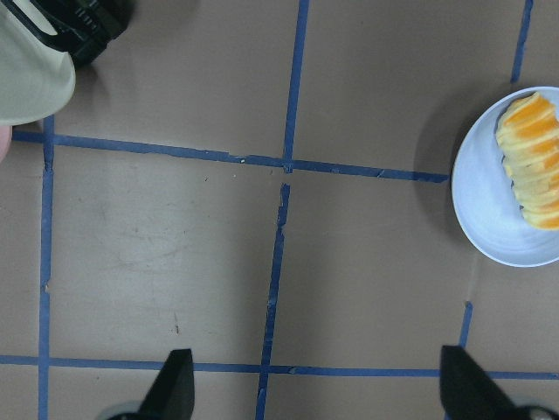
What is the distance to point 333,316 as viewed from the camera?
1.550ft

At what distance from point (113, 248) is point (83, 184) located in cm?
7.3

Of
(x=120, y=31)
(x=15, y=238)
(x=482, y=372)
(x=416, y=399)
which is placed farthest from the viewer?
(x=416, y=399)

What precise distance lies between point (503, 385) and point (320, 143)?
39.4 cm

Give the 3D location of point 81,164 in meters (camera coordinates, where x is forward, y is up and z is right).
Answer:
(0.409, 0.047, -0.202)

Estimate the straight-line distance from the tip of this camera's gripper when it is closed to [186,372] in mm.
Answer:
51

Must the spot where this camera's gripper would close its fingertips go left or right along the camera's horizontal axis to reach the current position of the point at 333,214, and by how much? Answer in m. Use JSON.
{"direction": "right", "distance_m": 0.045}

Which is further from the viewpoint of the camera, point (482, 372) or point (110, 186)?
point (110, 186)

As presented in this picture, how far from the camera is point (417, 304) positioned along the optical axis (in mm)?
483

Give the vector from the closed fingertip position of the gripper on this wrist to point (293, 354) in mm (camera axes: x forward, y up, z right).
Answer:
(315, -110, 1)

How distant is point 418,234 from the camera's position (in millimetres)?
468

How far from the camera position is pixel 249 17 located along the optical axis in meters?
0.40

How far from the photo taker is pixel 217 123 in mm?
418

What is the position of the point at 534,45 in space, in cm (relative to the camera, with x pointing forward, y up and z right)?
(44.5, 18.4, 28.0)

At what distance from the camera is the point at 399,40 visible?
426mm

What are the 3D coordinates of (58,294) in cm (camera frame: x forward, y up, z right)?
(42.9, -8.8, -23.6)

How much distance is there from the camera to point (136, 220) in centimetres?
42.5

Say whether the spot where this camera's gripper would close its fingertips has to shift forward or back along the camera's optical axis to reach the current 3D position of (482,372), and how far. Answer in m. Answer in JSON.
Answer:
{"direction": "back", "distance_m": 0.035}

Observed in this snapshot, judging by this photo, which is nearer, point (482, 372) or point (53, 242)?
point (482, 372)

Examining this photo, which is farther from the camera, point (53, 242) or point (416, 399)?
point (416, 399)

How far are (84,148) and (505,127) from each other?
436 mm

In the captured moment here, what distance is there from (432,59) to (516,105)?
0.326ft

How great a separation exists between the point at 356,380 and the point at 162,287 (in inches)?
10.13

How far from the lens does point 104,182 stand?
415 mm

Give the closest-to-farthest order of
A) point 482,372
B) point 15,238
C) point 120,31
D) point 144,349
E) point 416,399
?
point 482,372 < point 120,31 < point 15,238 < point 144,349 < point 416,399

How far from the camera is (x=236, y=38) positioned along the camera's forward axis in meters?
0.41

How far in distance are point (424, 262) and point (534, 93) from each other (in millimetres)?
215
